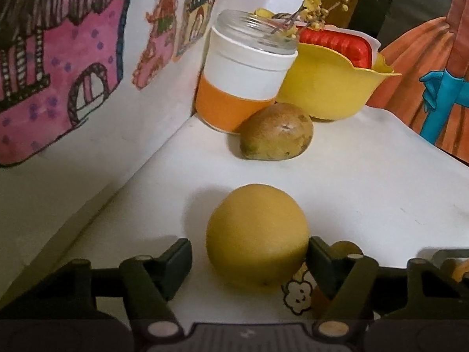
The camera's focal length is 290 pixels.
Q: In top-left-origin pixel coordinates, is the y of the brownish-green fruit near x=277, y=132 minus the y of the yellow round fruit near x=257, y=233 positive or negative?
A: negative
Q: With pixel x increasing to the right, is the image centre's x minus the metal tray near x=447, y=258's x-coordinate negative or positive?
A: negative
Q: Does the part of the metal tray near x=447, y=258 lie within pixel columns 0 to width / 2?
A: no
